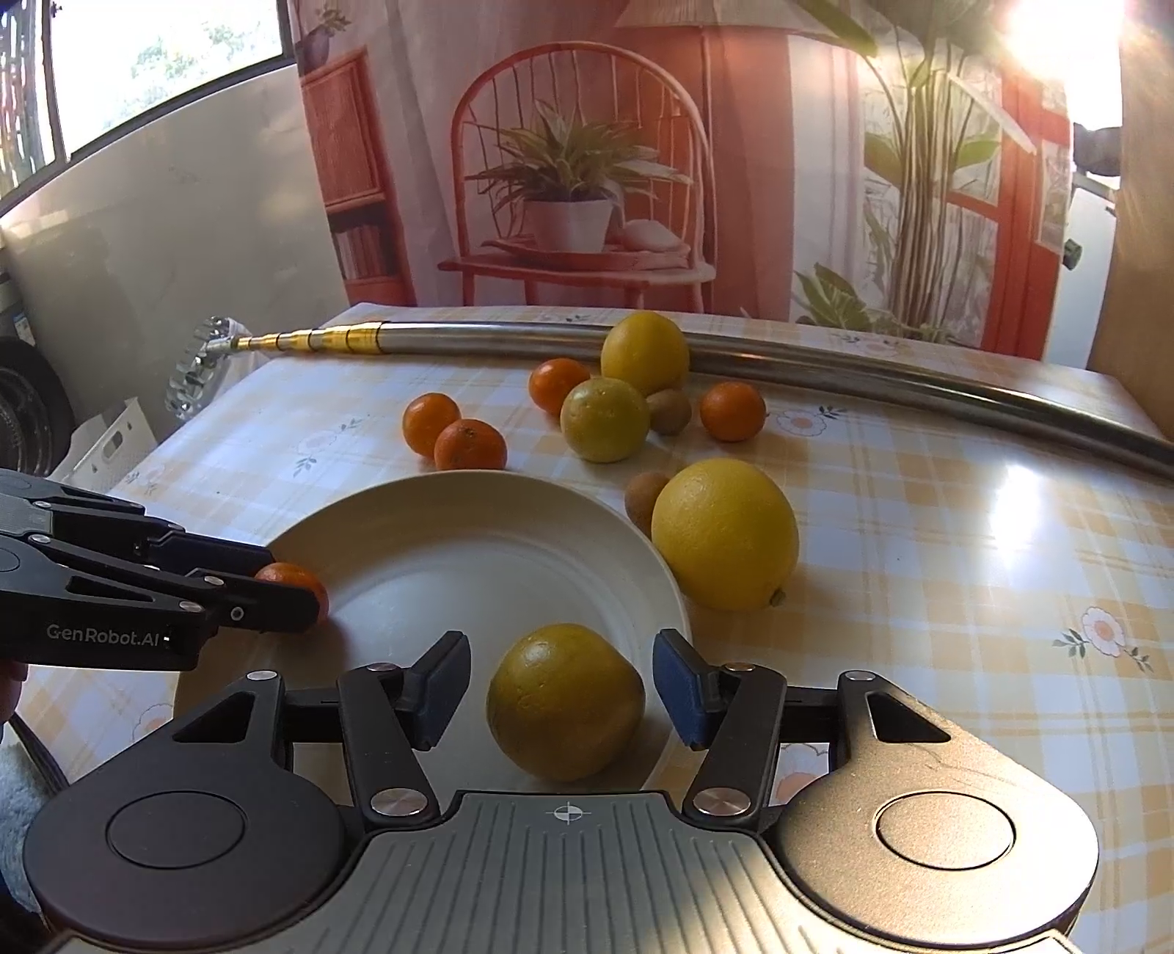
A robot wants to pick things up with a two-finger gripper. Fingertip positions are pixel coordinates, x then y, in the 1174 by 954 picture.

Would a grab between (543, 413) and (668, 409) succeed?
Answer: Yes

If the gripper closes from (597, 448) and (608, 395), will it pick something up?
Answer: Yes

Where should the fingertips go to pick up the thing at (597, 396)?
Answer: [[539, 410], [677, 418]]

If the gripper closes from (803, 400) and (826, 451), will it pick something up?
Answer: No

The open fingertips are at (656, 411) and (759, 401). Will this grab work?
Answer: No

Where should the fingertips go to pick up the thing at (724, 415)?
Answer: [[676, 431], [783, 420]]

